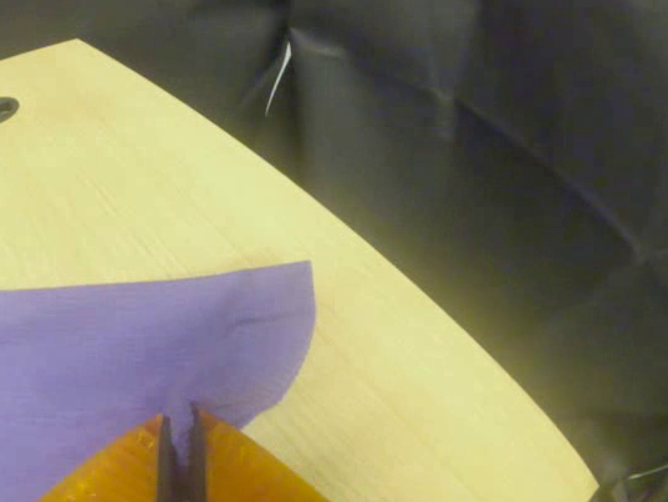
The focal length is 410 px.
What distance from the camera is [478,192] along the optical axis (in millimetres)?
451

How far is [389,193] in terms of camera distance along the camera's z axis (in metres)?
0.52

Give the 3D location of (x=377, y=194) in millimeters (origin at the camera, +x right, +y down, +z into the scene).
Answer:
(61, -82, 533)

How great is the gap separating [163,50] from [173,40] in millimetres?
21

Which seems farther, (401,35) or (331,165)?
(331,165)

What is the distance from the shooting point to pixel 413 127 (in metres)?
0.45

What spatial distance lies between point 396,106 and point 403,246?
206 mm

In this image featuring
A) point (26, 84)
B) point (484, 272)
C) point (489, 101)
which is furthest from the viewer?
point (484, 272)

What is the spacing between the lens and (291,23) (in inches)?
17.99

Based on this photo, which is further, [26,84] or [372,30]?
[372,30]

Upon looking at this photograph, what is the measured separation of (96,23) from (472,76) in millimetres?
440

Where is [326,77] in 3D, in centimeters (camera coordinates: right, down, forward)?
(0.7, -24.8, 47.9)

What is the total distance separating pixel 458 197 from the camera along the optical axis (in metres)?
0.47

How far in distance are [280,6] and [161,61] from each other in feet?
0.64

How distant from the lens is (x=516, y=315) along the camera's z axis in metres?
0.49

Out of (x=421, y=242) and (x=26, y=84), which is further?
(x=421, y=242)

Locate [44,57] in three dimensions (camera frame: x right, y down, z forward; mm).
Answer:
(-278, -238, 291)

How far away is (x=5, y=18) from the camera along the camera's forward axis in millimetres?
266

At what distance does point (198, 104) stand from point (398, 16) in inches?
12.90

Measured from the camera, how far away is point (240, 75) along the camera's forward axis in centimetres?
53.3

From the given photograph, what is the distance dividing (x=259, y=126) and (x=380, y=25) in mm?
312

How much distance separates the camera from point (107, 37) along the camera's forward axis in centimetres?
37.7

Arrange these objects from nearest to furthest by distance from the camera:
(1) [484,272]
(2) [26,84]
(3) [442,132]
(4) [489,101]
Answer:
(2) [26,84] → (4) [489,101] → (3) [442,132] → (1) [484,272]
